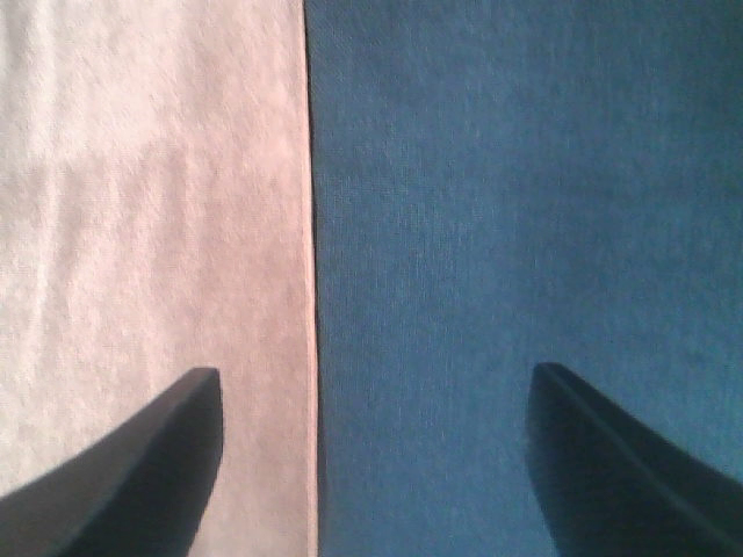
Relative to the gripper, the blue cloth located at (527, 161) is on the right.
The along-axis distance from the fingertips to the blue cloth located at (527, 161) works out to 151 mm.
